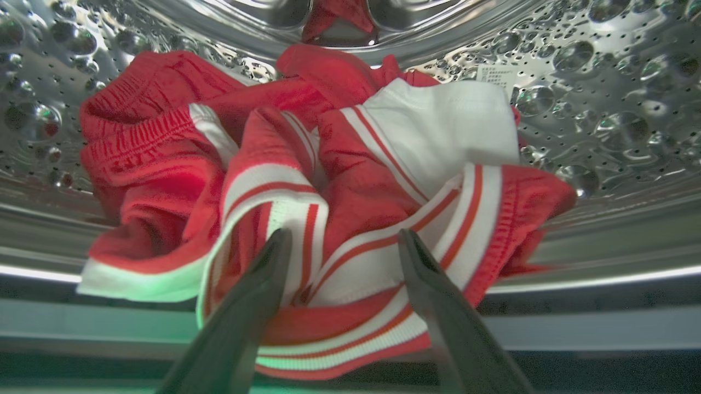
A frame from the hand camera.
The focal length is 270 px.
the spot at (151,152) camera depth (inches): 5.0
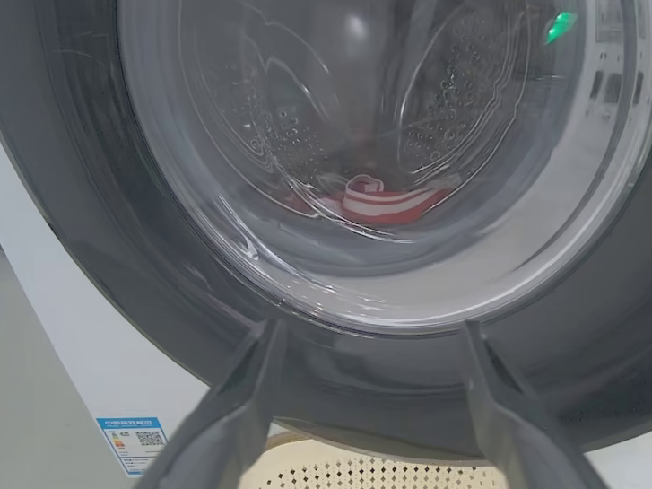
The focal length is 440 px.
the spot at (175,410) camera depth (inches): 17.8
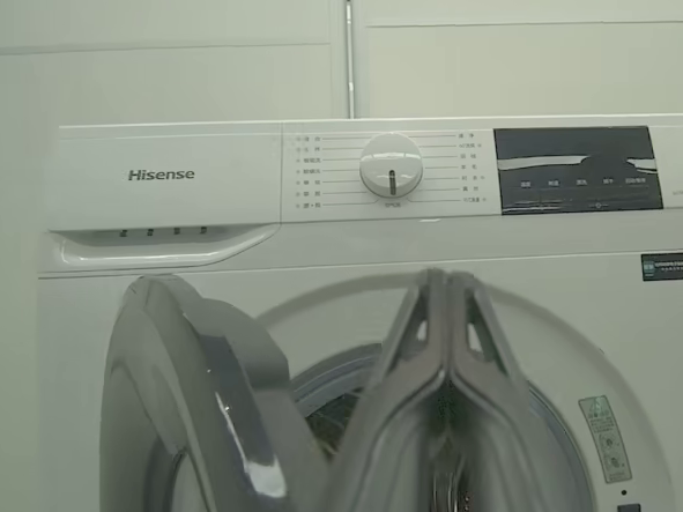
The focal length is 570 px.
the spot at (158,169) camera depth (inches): 17.5
